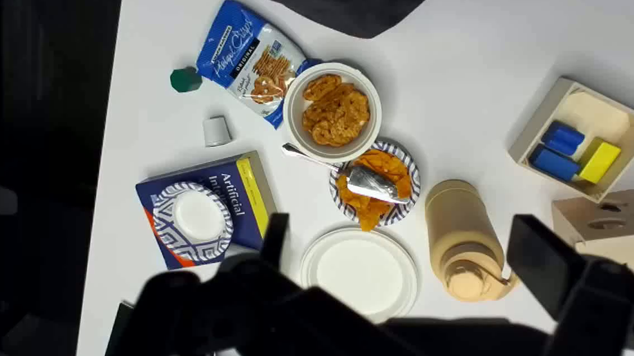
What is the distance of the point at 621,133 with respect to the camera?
604 mm

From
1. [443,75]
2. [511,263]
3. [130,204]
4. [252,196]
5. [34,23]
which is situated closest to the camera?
[511,263]

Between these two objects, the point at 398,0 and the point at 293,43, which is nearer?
the point at 398,0

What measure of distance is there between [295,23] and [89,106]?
1.38 meters

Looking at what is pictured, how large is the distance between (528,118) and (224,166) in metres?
0.50

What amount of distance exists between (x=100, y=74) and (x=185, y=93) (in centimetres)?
113.6

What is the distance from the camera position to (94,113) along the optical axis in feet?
5.60

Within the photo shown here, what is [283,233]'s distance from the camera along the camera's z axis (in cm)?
13.9

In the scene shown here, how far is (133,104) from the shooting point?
2.521 ft

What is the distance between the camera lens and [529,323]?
745mm

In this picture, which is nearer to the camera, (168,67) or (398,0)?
(398,0)

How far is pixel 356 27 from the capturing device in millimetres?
601

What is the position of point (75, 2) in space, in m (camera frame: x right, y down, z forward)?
(-0.916, -0.666, 1.568)

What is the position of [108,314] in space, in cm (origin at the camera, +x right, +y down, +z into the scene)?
(-49.0, 32.2, 96.3)

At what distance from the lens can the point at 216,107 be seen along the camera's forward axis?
2.409 ft

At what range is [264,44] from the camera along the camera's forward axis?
25.75 inches

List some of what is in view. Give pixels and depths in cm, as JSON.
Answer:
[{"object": "metal utensil", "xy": [372, 185], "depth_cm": 68.5}, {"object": "small green pc", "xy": [185, 79], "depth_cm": 68.1}, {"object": "yellow block", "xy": [599, 160], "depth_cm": 60.3}, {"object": "blue snack bag", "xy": [251, 57], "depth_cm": 66.4}]

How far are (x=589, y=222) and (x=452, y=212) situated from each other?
19.5cm
